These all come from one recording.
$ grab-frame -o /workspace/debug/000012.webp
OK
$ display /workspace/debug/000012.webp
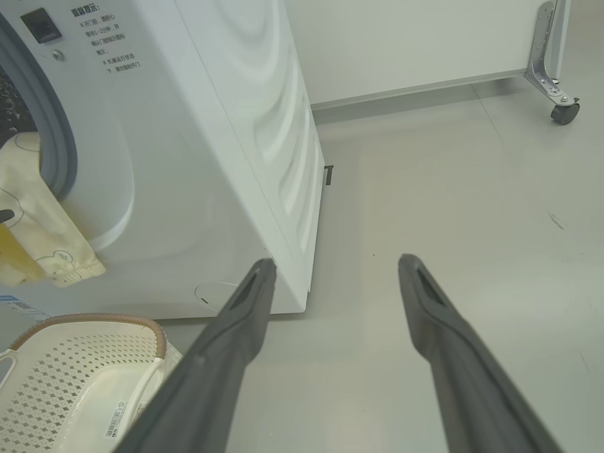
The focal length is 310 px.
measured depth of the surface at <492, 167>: 60.9 cm
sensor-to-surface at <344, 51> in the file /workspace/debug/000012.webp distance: 69.5 cm
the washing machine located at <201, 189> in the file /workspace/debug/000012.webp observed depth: 31.7 cm
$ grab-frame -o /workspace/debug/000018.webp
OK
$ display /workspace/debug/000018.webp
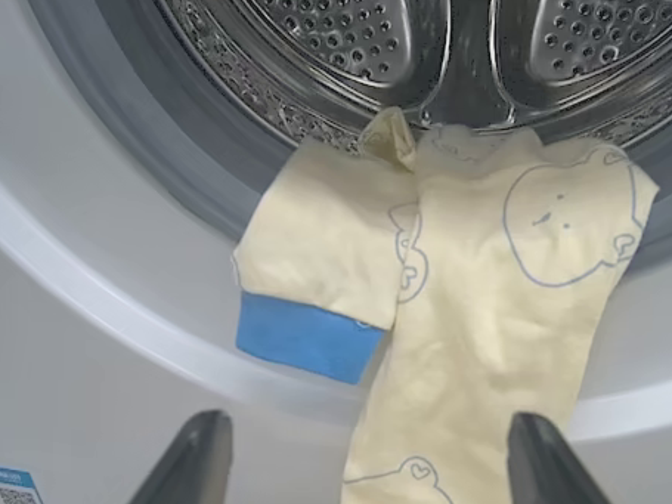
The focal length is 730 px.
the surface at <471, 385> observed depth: 32.2 cm
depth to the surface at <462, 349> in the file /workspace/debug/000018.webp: 31.8 cm
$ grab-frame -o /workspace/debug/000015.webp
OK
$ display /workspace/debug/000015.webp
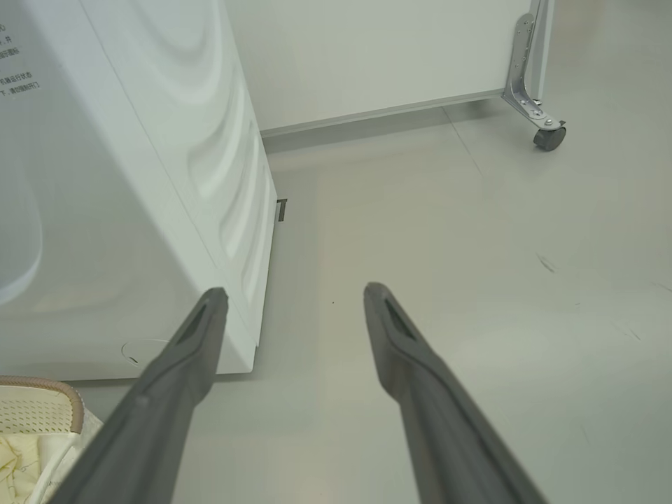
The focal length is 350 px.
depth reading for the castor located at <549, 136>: 69.3 cm
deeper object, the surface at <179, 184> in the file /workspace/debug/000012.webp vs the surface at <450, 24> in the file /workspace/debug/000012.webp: the surface at <450, 24> in the file /workspace/debug/000012.webp
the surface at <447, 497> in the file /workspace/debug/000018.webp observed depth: 34.2 cm
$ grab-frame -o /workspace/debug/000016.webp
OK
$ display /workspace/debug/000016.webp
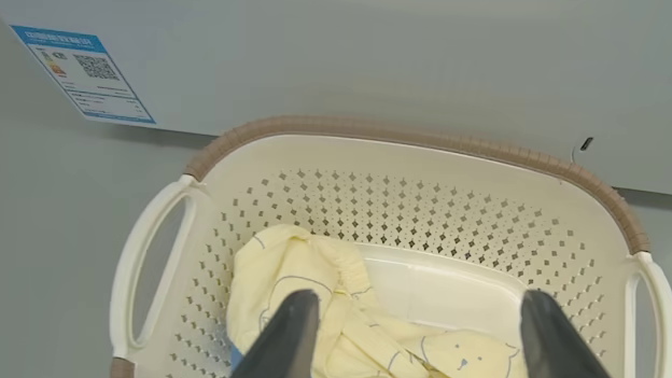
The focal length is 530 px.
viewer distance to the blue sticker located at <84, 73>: 41.2 cm
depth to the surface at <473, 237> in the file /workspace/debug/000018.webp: 30.8 cm
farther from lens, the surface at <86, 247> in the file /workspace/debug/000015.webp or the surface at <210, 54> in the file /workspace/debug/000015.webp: the surface at <210, 54> in the file /workspace/debug/000015.webp
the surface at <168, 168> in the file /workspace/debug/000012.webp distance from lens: 30.3 cm
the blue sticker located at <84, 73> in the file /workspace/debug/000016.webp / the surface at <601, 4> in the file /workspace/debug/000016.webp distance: 34.8 cm
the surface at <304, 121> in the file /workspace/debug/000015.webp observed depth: 76.9 cm
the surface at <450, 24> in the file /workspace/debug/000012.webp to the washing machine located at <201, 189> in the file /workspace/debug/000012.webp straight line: 65.9 cm
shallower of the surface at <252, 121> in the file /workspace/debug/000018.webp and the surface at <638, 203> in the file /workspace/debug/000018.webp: the surface at <638, 203> in the file /workspace/debug/000018.webp
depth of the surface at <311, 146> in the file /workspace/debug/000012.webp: 63.2 cm
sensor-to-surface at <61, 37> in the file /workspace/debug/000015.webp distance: 17.5 cm
